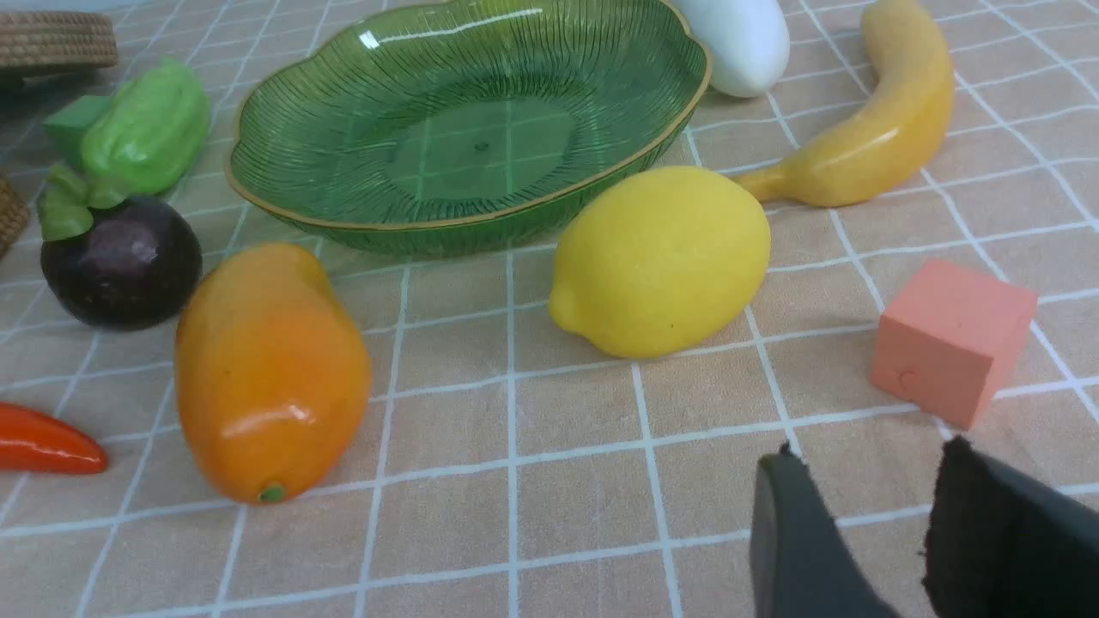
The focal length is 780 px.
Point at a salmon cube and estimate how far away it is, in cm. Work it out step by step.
Location: (953, 338)
Endpoints: (917, 405), (981, 272)
Size in the image = √((981 - 917)² + (405 - 272)²) = 148 px
Actual size ≈ 4.8 cm
Depth = focal length × actual size / size in the image = 780 × 4.8 / 148 = 25.3 cm
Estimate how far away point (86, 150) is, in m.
0.411
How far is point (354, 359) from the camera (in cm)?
27.3
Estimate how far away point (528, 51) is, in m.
0.478
